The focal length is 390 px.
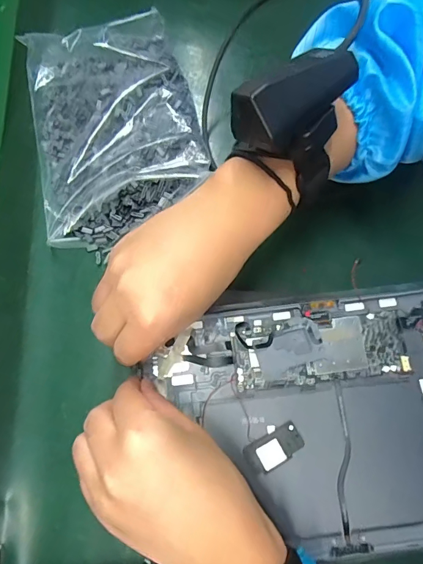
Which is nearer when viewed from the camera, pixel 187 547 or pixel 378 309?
pixel 187 547

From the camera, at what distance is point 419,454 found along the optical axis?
0.885 ft

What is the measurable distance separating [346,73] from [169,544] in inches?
10.12

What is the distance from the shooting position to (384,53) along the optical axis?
0.236 metres

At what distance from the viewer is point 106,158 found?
1.130 ft

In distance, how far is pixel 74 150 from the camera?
0.354 metres

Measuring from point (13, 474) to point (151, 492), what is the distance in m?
0.150

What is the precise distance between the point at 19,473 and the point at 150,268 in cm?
19.2

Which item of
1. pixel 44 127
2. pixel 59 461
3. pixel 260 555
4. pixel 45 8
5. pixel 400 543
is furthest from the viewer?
pixel 45 8

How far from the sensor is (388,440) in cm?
27.2

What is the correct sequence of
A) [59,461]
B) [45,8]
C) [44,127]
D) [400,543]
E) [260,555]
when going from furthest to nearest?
1. [45,8]
2. [44,127]
3. [59,461]
4. [400,543]
5. [260,555]

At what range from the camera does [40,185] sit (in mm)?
350

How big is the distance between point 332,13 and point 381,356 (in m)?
0.238

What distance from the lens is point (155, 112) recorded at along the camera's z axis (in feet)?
1.159

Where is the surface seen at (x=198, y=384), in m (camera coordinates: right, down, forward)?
(-0.010, 0.074, 0.282)

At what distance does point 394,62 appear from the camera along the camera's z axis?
236 millimetres

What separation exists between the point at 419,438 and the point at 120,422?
205 mm

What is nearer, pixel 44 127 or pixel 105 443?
pixel 105 443

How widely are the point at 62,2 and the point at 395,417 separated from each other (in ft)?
1.708

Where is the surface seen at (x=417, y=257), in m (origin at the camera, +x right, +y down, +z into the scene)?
(0.174, -0.020, 0.333)

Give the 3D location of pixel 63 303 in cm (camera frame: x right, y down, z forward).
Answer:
(-12.2, 1.7, 32.0)

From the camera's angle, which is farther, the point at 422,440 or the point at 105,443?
the point at 422,440

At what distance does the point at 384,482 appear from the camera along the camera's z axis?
264 millimetres
